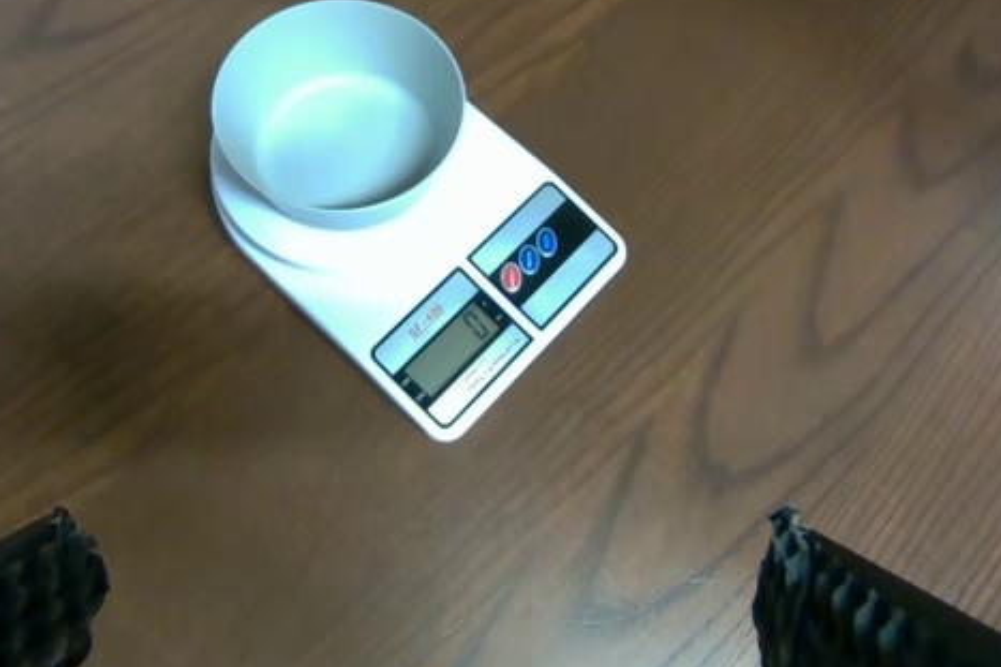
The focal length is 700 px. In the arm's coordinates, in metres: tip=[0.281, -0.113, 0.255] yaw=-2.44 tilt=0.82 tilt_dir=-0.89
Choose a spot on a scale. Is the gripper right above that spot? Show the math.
Scale: pixel (440, 290)
Going straight down, the gripper lands at: (418, 577)
Error right in the image ≈ 0.009 m
Error up in the image ≈ 0.142 m
Image right, in the arm's axes = (cos(yaw), sin(yaw)) = (cos(-2.44), sin(-2.44)) = (-0.764, -0.645)
Image up, in the arm's axes = (-sin(yaw), cos(yaw)) = (0.645, -0.764)
Move = error right × image right + error up × image up = 0.009 × (-0.764, -0.645) + 0.142 × (0.645, -0.764) = (0.085, -0.114) m
Goal = tip + move = (0.281, -0.113) + (0.085, -0.114) = (0.366, -0.227) m
Length of the move = √(0.085² + (-0.114)²) = 0.142 m
Lined up (within 0.02 m)? 0.142 ≥ 0.02, so no
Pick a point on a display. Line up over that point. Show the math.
Display: pixel (474, 329)
Going straight down, the gripper lands at: (418, 577)
Error right in the image ≈ 0.027 m
Error up in the image ≈ 0.121 m
Image right, in the arm's axes = (cos(yaw), sin(yaw)) = (cos(-2.44), sin(-2.44)) = (-0.764, -0.645)
Image up, in the arm's axes = (-sin(yaw), cos(yaw)) = (0.645, -0.764)
Move = error right × image right + error up × image up = 0.027 × (-0.764, -0.645) + 0.121 × (0.645, -0.764) = (0.057, -0.110) m
Goal = tip + move = (0.281, -0.113) + (0.057, -0.110) = (0.338, -0.223) m
Length of the move = √(0.057² + (-0.110)²) = 0.124 m
Lined up to begin with (within 0.02 m)? 0.124 ≥ 0.02, so no
